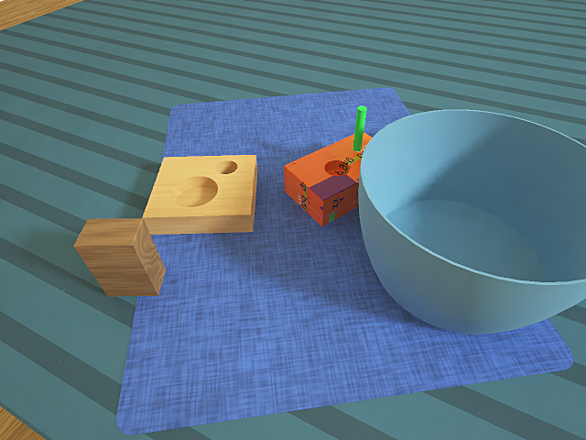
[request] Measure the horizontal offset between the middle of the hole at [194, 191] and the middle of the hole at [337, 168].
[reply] roughly 12.9cm
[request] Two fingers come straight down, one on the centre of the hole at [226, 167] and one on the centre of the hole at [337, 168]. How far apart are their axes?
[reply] roughly 10.5cm
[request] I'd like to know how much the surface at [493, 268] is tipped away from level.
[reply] roughly 0 degrees
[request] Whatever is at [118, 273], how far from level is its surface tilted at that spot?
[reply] roughly 90 degrees
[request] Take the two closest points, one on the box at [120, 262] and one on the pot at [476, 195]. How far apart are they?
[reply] roughly 14.9cm
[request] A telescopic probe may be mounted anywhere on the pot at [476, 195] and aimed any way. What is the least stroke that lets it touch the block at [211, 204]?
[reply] roughly 9.2cm
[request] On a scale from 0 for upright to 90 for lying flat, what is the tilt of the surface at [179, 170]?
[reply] roughly 90 degrees
